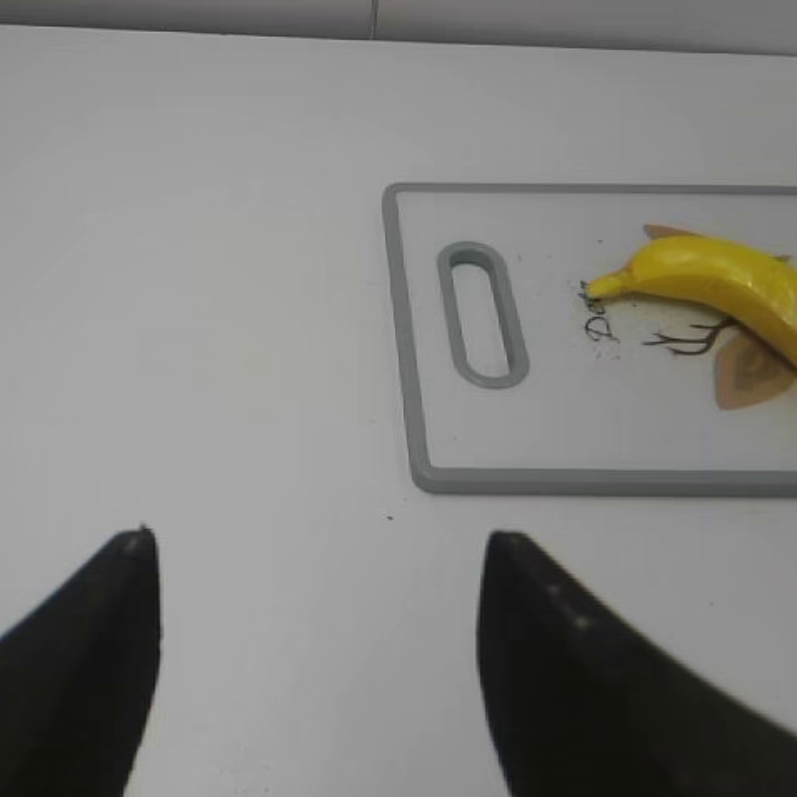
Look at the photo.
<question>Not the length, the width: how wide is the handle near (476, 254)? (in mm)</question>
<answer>41mm.</answer>
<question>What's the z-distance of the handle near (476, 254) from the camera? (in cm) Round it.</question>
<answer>49cm.</answer>
